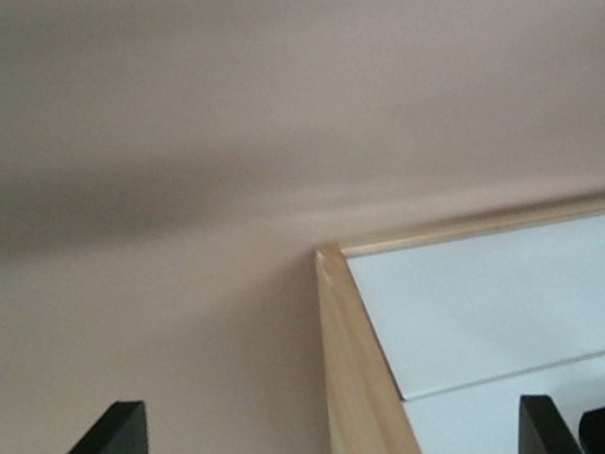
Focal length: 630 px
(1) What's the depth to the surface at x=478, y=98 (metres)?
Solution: About 0.305 metres.
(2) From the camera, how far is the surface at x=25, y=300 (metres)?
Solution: About 0.321 metres.
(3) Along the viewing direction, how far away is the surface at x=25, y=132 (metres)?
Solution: About 0.277 metres.
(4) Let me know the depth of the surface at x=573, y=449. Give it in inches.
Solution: About 4.7 inches.
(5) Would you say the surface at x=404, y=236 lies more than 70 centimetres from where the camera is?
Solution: No.
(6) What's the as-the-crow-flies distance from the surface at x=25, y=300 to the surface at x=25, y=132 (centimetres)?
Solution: About 8.7 centimetres.
